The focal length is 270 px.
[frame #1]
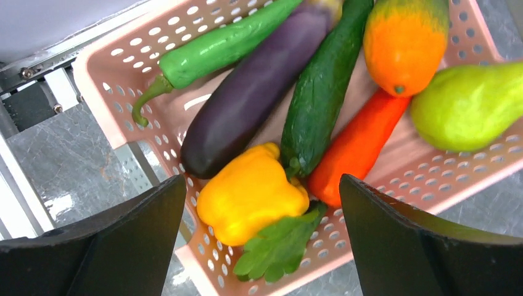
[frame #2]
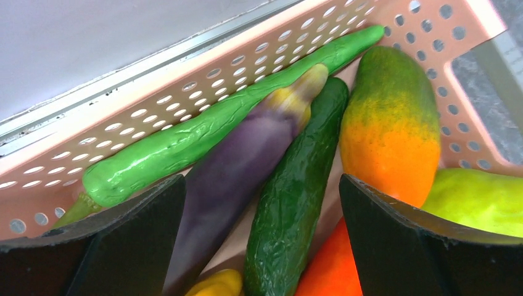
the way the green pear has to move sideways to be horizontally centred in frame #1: left.
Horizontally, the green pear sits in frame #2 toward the right.
